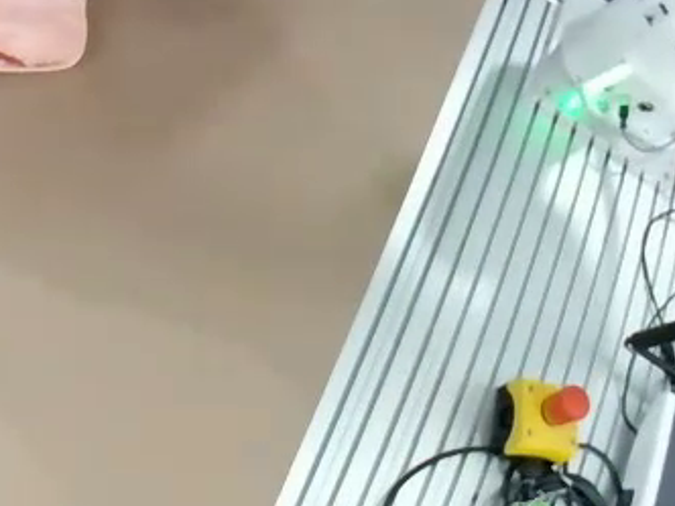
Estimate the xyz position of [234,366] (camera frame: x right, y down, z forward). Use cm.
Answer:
(-8.1, 8.9, 57.1)

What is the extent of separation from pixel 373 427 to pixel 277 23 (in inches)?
16.26

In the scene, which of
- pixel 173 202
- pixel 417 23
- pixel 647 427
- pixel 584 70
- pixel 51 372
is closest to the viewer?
pixel 51 372

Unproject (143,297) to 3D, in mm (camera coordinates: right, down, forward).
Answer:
(-152, 34, 563)

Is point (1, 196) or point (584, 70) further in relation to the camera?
point (584, 70)

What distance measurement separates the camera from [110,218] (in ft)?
1.874

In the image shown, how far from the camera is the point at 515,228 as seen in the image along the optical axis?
870 millimetres

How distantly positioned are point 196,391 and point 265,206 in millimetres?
165

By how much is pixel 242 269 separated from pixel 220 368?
8.4 centimetres

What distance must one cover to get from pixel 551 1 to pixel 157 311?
74.6 centimetres

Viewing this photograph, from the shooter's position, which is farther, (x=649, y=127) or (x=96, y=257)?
(x=649, y=127)

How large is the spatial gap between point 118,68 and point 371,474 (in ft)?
1.520

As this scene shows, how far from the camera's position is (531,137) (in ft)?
3.003

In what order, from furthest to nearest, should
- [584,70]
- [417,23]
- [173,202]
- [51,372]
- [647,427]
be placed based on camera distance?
[584,70], [647,427], [417,23], [173,202], [51,372]

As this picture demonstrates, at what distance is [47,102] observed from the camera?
0.579 metres

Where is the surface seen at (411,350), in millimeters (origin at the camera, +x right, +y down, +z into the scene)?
(80, 104, 783)

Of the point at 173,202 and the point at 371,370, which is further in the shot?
the point at 371,370

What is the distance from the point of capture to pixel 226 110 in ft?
2.065

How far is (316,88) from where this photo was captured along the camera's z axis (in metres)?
0.665

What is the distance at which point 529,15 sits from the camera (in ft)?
3.188

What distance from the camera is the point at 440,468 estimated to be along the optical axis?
75.7cm

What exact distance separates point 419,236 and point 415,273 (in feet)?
0.143

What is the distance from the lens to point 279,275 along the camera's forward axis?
60.5cm
